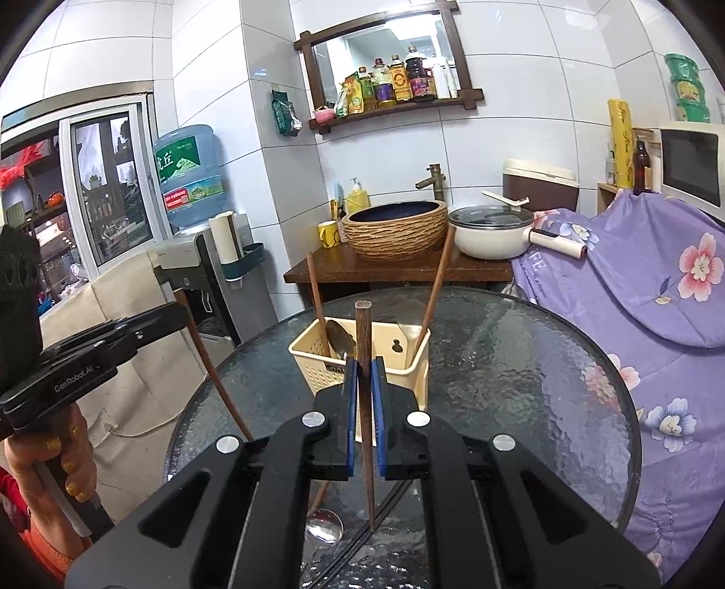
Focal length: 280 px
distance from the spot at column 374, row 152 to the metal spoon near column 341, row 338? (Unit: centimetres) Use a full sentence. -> From the spot at column 374, row 152 to the metal spoon near column 341, row 338 it is 106.2 cm.
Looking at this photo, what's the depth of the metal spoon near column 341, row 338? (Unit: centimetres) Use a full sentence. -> From where the picture was taken, the metal spoon near column 341, row 338 is about 34.5 cm away.
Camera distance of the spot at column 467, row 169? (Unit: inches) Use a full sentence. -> The estimated depth of the spot at column 467, row 169 from the camera is 41.0 in.
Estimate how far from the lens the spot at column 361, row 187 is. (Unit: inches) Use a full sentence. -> Along the camera's viewing axis, the spot at column 361, row 187 is 48.0 in out.
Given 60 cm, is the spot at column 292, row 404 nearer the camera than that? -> Yep
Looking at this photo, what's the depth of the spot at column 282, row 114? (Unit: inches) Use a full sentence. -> The camera sees the spot at column 282, row 114 at a depth of 35.6 in.
